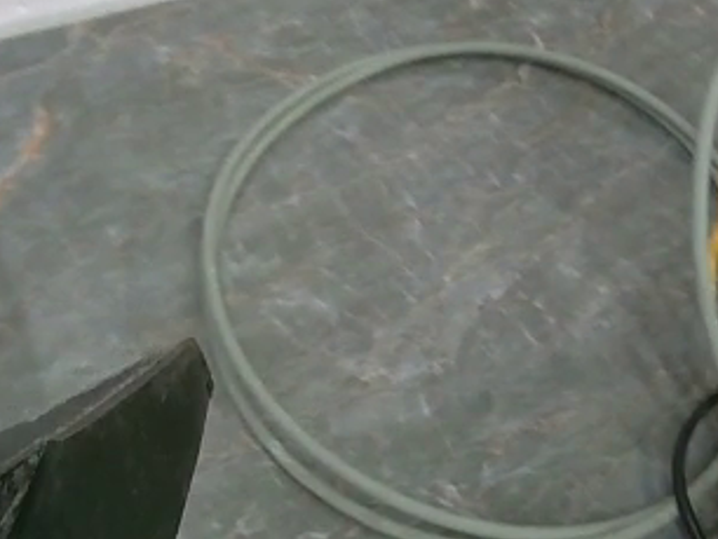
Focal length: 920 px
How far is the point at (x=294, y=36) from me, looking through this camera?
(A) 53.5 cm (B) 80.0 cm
A
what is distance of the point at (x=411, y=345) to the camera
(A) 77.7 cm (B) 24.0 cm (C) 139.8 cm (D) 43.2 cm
D
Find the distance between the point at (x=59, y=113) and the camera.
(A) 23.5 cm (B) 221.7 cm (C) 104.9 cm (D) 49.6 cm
D
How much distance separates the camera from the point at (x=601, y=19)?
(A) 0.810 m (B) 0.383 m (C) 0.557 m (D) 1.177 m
C
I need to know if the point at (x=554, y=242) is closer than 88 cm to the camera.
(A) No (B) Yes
B
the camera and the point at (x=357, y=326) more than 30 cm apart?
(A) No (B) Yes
B
